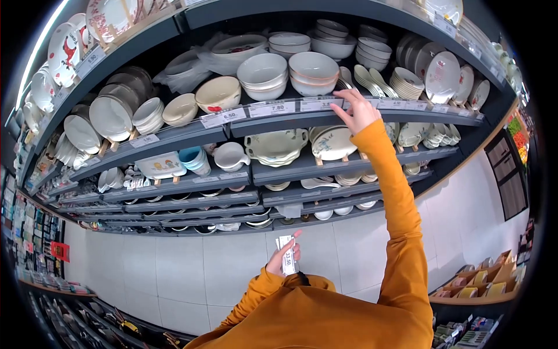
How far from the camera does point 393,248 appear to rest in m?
0.292

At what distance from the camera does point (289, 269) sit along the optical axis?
424 millimetres

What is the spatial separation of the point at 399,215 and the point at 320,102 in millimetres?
298

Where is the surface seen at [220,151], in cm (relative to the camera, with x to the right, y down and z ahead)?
(-18.5, -10.0, 65.3)

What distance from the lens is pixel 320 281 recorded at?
551 millimetres

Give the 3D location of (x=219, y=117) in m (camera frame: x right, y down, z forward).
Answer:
(-0.108, -0.133, 0.367)

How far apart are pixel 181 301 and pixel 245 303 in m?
1.459

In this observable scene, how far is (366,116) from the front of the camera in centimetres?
28.4

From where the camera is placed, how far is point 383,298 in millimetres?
241

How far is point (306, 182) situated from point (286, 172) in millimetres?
291

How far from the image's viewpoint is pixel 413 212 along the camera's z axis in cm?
27.5

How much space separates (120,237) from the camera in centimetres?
151.6

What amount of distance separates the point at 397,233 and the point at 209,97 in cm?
54.6

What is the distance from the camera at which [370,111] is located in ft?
0.930

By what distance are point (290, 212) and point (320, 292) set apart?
2.386 ft

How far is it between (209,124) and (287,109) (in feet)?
0.586

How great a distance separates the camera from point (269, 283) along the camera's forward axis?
1.266 ft

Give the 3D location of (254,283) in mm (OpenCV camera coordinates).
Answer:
(-38, 272, 403)
